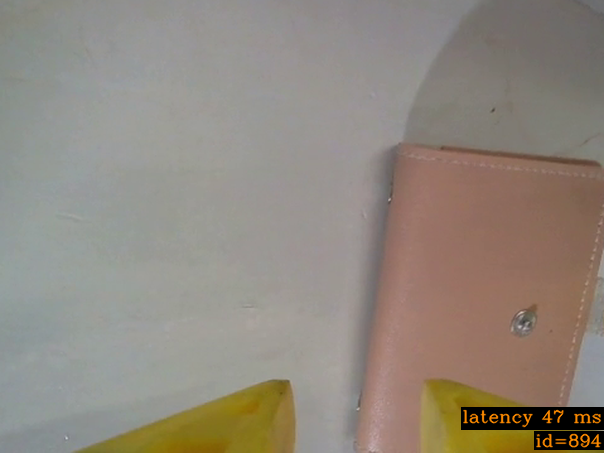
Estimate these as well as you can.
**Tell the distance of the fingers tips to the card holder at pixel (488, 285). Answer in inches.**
3.1

